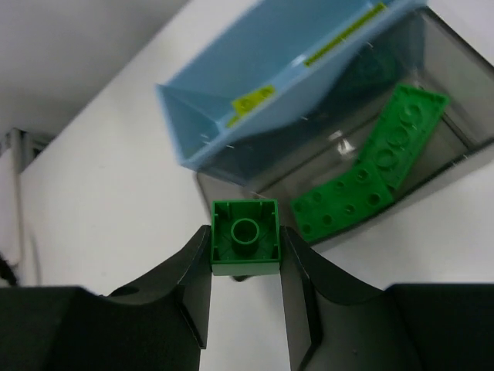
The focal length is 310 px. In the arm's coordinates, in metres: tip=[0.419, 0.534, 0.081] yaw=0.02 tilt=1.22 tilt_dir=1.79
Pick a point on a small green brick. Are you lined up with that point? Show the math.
Small green brick: pixel (245, 232)
Going straight down, the gripper lands at: (246, 233)
Error right in the picture ≈ 0.001 m
Error up in the picture ≈ 0.000 m
Picture right, in the arm's axes = (cos(yaw), sin(yaw)) = (cos(0.02), sin(0.02)) = (1.000, 0.020)
Picture up, in the arm's axes = (-sin(yaw), cos(yaw)) = (-0.020, 1.000)
Move = error right × picture right + error up × picture up = 0.001 × (1.000, 0.020) + 0.000 × (-0.020, 1.000) = (0.001, 0.000) m
New position = tip + move = (0.419, 0.534) + (0.001, 0.000) = (0.420, 0.534) m
Length of the move = √(0.001² + 0.000²) = 0.001 m
Lined up (within 0.02 m)? 0.001 < 0.02, so yes
